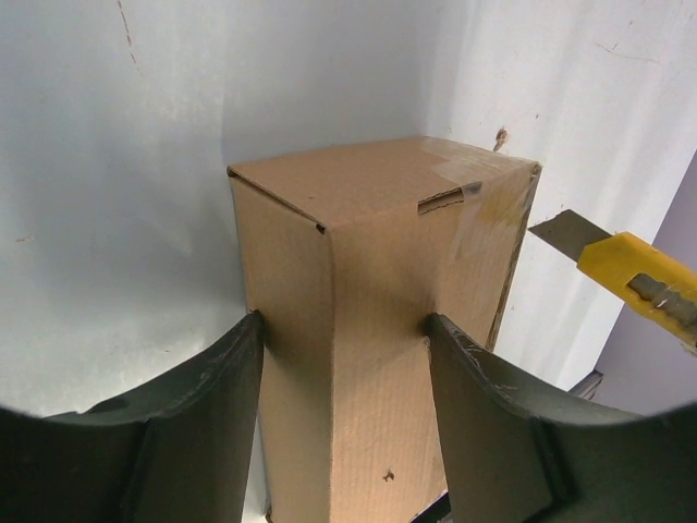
From where the camera stands, is point (367,169) or point (365,111) closer?
Point (367,169)
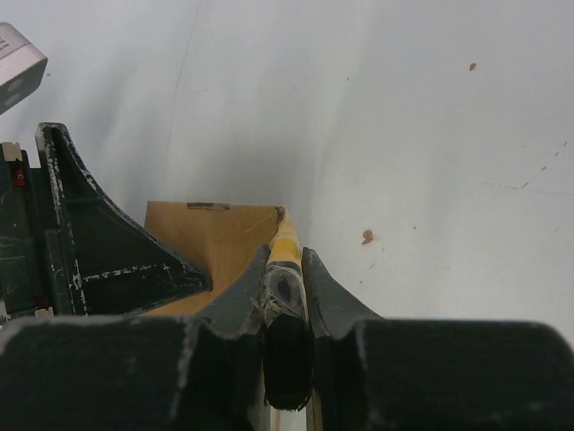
From where the camera stands, is point (82,233) or point (472,78) closer?
Point (82,233)
